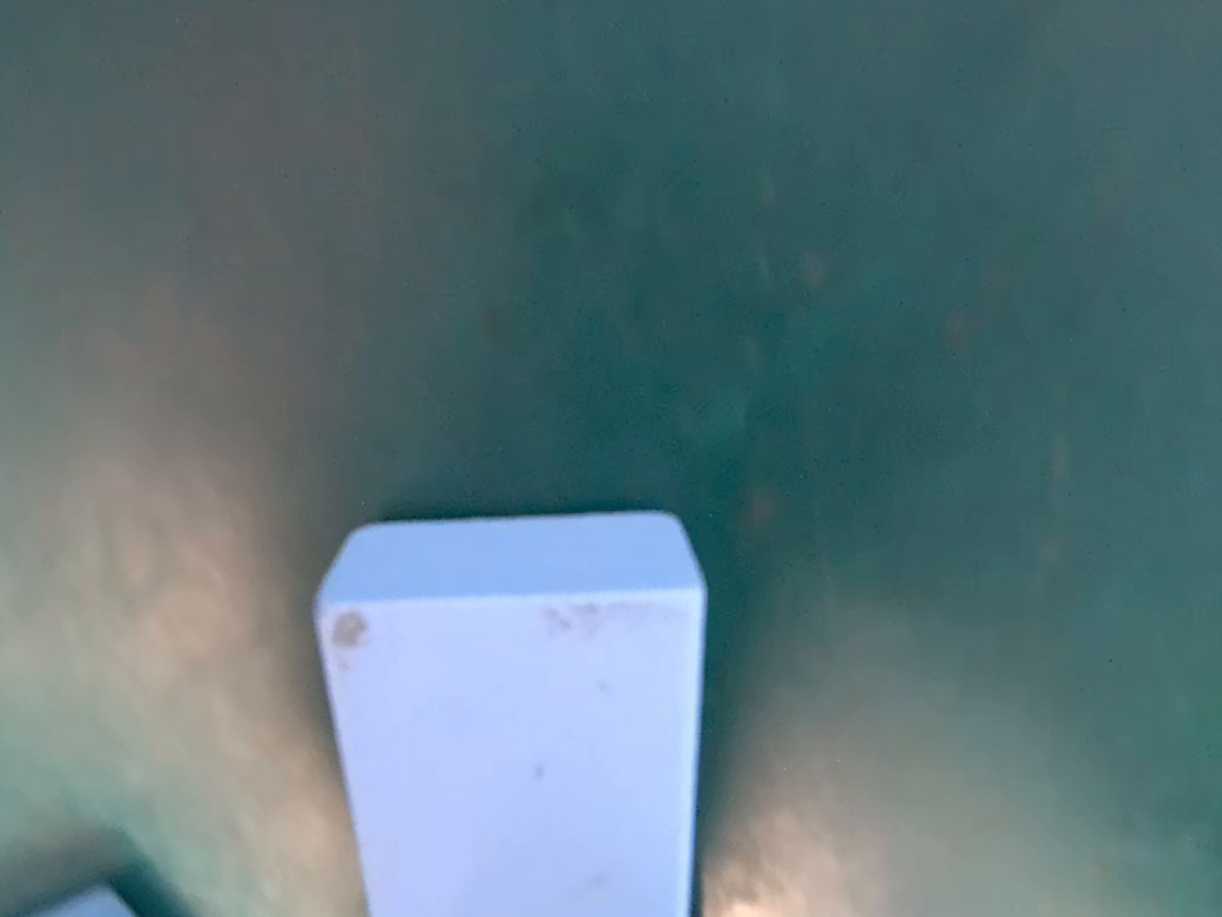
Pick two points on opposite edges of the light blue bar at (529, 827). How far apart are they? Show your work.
True size ≈ 2.8 cm
Edges: (355, 830), (695, 826)
Size in the image = √((695 - 355)² + (830 - 826)²) = 340 px
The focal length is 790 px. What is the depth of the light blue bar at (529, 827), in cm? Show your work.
Distance = focal length × true size / size in the image = 790 × 2.8 / 340 = 6.5 cm
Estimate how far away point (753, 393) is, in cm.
6.6
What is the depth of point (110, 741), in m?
0.09
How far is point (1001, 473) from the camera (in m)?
0.07
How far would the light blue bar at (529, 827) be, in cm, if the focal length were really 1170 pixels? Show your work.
Distance = focal length × true size / size in the image = 1170 × 2.8 / 340 = 9.6 cm
